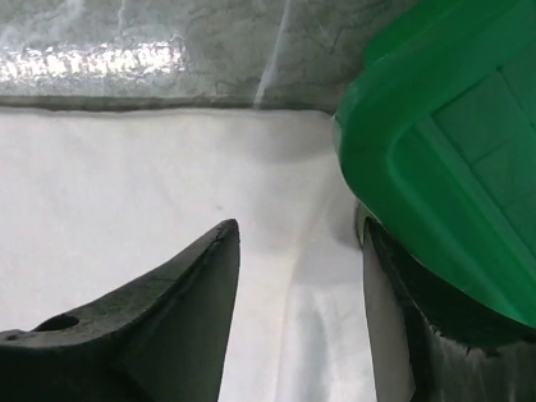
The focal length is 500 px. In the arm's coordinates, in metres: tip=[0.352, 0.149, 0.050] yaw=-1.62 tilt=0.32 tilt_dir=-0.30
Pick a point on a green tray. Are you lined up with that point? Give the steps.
Green tray: pixel (527, 123)
Where the gripper would land: (294, 168)
Offset right in the picture ≈ 0.082 m
Offset up in the picture ≈ 0.014 m
Picture right, in the arm's axes = (cos(yaw), sin(yaw)) = (cos(-1.62), sin(-1.62)) = (-0.049, -0.999)
Picture up, in the arm's axes = (-sin(yaw), cos(yaw)) = (0.999, -0.049)
Move = offset right × picture right + offset up × picture up = 0.082 × (-0.049, -0.999) + 0.014 × (0.999, -0.049) = (0.010, -0.083) m
Target = tip + move = (0.352, 0.149) + (0.010, -0.083) = (0.362, 0.066) m
Distance to move = √(0.010² + (-0.083)²) = 0.084 m
Lined up (within 0.02 m)? 0.084 ≥ 0.02, so no
